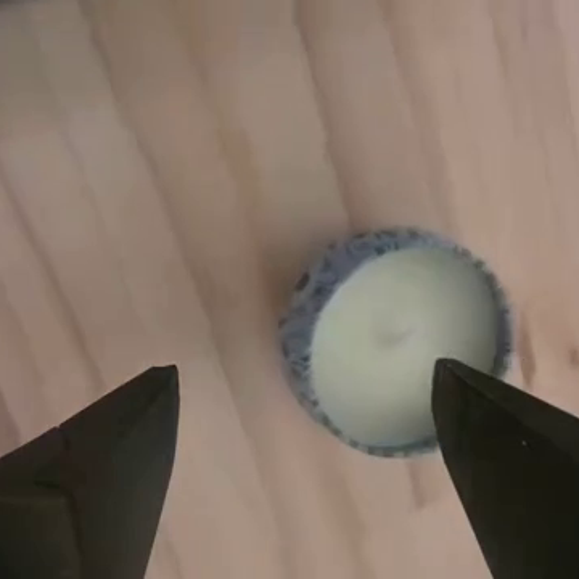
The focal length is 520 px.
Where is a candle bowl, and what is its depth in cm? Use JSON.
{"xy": [399, 304], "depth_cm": 14.0}
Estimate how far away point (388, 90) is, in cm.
15.8
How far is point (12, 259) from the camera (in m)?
0.15
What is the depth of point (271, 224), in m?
0.16
